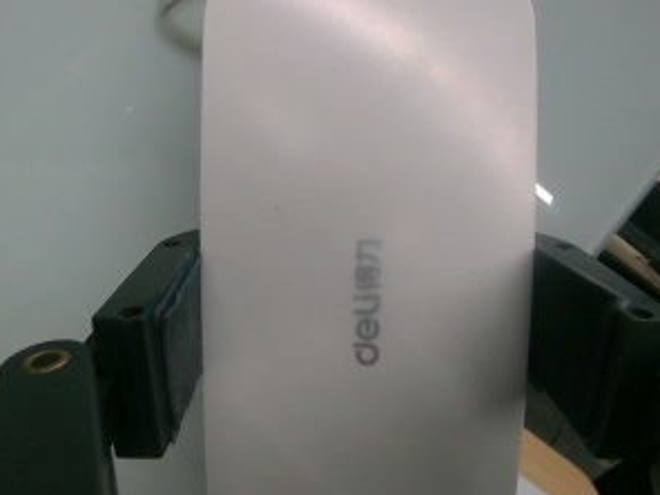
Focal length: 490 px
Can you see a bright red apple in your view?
No, there is no bright red apple in view.

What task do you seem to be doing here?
Gripping a pale, deli-branded object

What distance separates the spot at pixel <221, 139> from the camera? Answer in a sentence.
From the lens, the spot at pixel <221, 139> is about 9 cm away.

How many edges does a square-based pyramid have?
A square-based pyramid has eight edges.

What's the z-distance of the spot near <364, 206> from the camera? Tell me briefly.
The spot near <364, 206> is at a depth of 9 cm.

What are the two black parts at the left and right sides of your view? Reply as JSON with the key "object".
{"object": "gripper jaws"}

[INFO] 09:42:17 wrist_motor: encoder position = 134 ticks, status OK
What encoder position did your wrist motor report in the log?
Your wrist motor reported an encoder position of 134 ticks.

